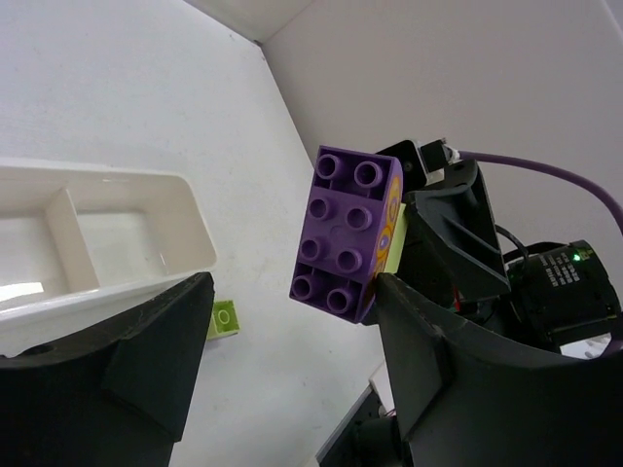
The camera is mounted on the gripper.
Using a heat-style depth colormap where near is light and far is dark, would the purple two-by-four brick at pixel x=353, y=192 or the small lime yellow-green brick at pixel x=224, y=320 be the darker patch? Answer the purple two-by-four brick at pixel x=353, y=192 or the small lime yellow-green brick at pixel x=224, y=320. the small lime yellow-green brick
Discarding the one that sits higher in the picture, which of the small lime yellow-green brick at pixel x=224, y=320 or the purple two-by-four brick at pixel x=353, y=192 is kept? the small lime yellow-green brick
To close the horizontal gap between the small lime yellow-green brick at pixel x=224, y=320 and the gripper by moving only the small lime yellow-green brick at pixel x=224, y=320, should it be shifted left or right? right
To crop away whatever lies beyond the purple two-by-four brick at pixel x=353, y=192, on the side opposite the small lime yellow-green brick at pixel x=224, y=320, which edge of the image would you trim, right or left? right
